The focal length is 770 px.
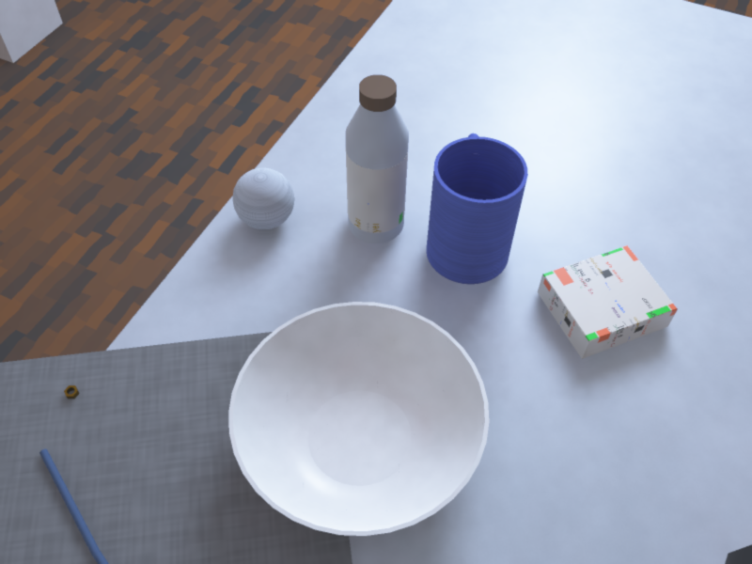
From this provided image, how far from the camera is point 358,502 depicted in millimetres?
558

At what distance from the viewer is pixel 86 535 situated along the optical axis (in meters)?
0.544

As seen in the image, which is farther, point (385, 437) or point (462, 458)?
point (385, 437)

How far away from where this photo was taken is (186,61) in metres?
2.381

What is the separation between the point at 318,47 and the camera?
7.974ft

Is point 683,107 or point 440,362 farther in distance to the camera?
point 683,107

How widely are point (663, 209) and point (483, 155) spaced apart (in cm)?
20.8

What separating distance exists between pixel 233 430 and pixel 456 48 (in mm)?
555

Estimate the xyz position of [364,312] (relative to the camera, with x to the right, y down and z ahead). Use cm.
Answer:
(-0.9, 2.4, 61.3)

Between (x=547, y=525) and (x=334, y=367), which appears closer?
(x=547, y=525)

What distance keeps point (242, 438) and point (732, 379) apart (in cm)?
39.9

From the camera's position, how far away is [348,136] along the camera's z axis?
639 mm

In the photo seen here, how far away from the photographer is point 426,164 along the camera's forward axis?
30.80 inches

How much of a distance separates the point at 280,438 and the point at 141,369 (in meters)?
0.138

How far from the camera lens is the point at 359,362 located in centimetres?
62.4

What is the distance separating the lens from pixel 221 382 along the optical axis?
626 millimetres

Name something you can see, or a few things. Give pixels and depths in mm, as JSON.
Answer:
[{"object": "mug", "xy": [471, 225], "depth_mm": 628}, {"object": "bottle", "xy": [376, 163], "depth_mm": 637}]

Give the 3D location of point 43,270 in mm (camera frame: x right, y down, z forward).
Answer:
(-812, -29, 1882)
